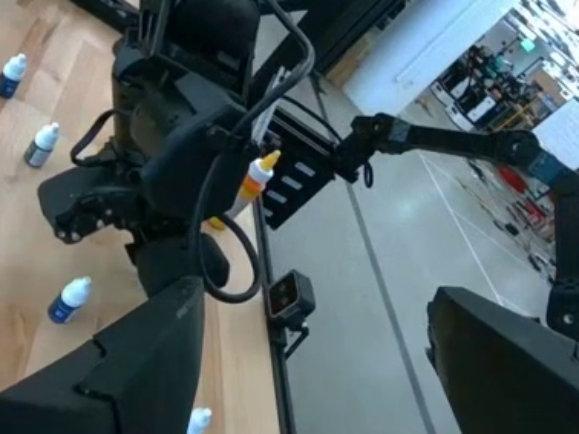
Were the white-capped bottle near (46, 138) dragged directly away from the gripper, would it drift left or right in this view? left
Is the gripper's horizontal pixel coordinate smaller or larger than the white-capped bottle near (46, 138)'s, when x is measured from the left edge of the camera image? larger
